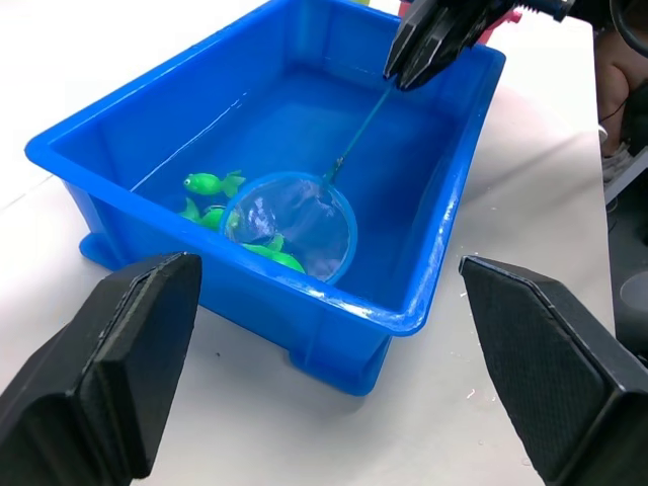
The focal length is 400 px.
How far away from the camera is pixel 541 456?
0.219 ft

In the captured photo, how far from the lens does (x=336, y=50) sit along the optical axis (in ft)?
1.214

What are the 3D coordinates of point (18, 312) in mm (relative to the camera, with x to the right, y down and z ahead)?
(-163, 41, 217)

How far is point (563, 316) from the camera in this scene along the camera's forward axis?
2.51 inches

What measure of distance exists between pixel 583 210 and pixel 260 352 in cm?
30.9

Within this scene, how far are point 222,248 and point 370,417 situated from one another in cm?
12.0

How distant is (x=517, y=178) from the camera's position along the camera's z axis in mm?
361

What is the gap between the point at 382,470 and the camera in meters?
0.190

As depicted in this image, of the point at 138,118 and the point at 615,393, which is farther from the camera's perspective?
the point at 138,118

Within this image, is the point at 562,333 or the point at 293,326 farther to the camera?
the point at 293,326

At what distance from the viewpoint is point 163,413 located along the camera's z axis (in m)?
0.071

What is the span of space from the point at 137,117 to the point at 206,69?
66mm

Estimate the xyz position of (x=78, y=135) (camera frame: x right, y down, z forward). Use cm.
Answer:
(-12.1, -5.2, 20.2)

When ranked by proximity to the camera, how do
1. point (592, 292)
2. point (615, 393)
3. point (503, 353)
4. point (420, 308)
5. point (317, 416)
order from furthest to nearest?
point (592, 292) → point (317, 416) → point (420, 308) → point (503, 353) → point (615, 393)

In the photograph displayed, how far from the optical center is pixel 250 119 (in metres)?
0.331

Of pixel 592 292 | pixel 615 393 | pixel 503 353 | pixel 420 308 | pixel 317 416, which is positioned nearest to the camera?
pixel 615 393

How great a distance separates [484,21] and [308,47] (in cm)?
18.9

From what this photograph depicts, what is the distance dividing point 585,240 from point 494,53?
0.559ft

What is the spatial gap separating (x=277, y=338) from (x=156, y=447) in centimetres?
14.1

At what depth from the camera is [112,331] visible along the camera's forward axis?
6.0 cm

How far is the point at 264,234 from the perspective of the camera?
22.7 centimetres

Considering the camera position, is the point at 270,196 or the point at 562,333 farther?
the point at 270,196

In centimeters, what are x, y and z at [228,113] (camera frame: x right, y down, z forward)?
(-7.0, -9.7, 31.2)
